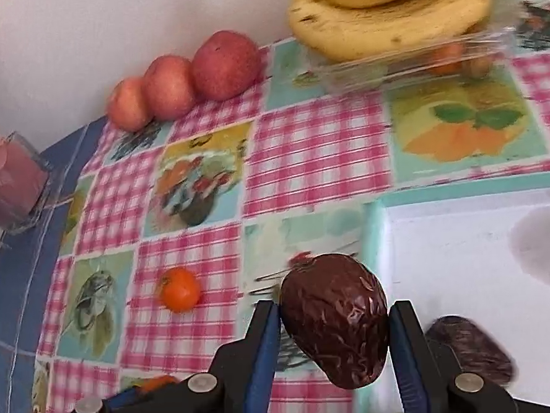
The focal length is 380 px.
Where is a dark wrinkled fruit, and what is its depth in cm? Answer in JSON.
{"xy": [333, 304], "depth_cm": 10.8}
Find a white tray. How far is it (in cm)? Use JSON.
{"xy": [436, 245], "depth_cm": 22.8}
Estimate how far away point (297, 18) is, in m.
0.268
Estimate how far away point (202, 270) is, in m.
0.288
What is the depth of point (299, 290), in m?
0.113
